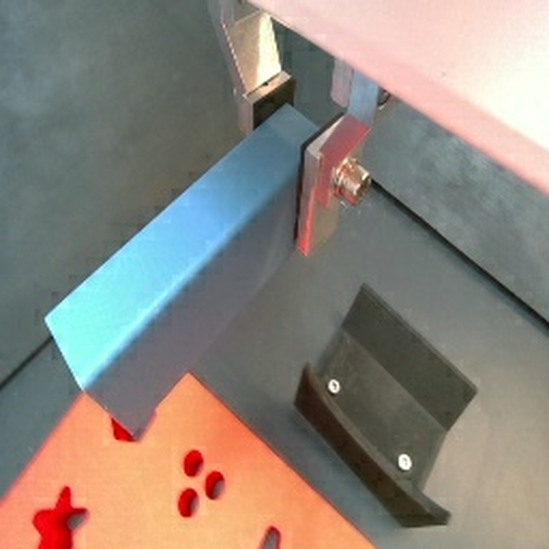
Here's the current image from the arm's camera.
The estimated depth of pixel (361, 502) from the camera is 28 cm.
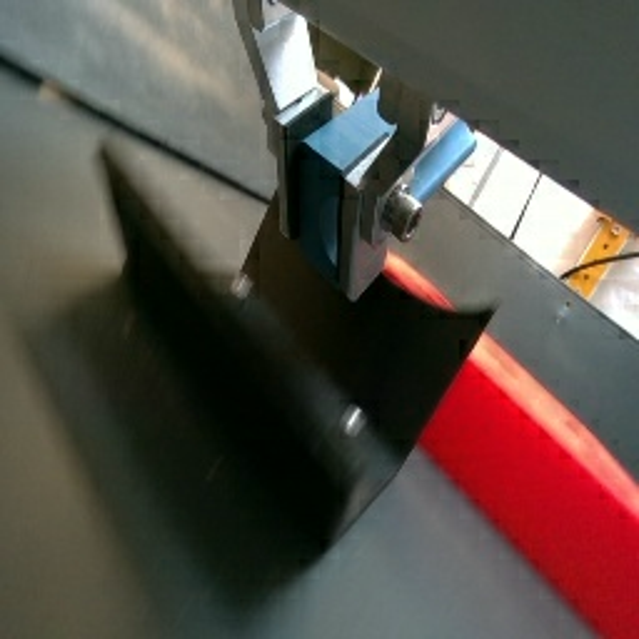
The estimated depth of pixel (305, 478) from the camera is 11 cm.
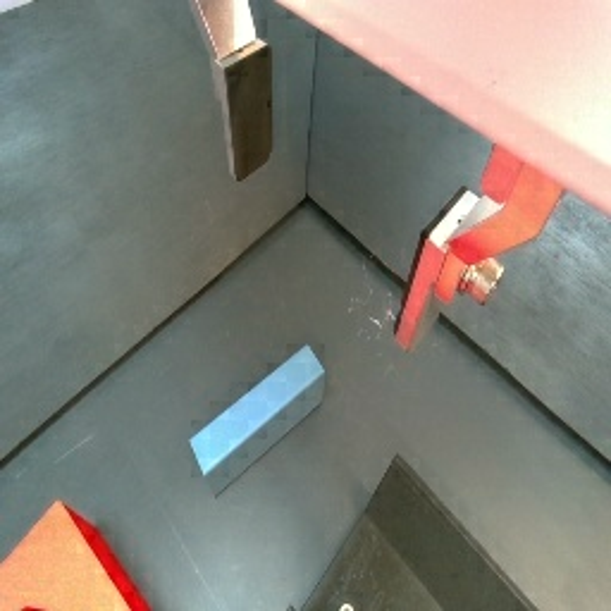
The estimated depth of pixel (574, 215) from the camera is 29 cm.
